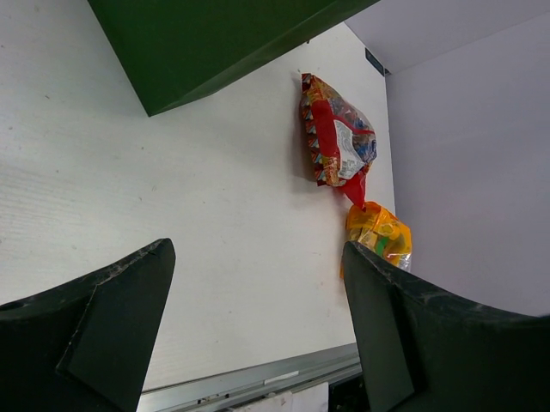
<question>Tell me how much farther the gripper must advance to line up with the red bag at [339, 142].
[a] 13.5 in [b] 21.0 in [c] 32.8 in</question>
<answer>a</answer>
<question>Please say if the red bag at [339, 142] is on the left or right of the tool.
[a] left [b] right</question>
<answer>b</answer>
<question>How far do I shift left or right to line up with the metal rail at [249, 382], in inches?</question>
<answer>0.8 in left.</answer>
